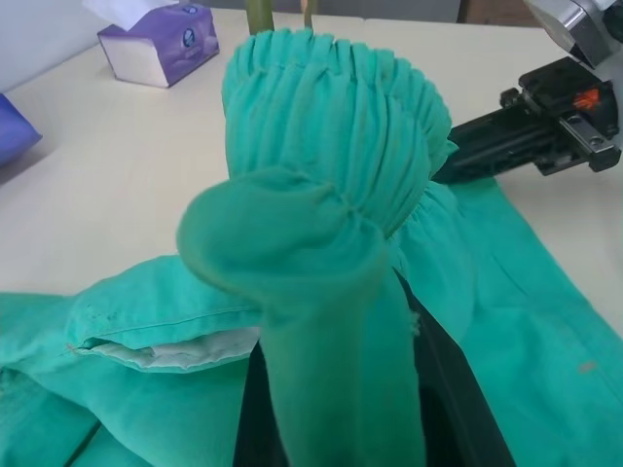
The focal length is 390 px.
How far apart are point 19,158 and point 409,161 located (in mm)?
454

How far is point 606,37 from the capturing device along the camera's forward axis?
0.19 m

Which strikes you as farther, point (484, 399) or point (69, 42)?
point (69, 42)

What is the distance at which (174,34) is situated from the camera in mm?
487

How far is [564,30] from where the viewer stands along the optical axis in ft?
0.62

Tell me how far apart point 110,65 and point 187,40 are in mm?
116

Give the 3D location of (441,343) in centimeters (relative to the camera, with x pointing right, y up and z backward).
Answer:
(2.3, -1.9, -6.9)

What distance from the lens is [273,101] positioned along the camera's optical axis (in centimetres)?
7.9

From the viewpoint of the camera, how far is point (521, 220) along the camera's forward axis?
0.26 meters

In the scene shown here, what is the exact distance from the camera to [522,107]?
0.25 m

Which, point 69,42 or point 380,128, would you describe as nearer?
point 380,128

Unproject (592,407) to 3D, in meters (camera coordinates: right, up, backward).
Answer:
(0.129, -0.078, -0.175)

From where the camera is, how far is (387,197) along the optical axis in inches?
3.13

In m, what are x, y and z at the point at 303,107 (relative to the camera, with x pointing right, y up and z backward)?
(-0.002, 0.026, -0.077)

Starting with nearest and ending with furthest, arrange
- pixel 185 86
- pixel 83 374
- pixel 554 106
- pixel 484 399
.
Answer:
pixel 484 399 < pixel 83 374 < pixel 554 106 < pixel 185 86

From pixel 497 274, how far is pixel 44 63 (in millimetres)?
645

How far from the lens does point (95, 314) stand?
13.1cm

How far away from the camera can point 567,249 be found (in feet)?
0.82

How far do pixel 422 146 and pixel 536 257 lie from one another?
0.652 ft

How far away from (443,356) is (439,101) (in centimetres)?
6.0

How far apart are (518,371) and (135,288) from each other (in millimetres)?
176

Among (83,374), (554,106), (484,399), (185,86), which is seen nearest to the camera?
(484,399)
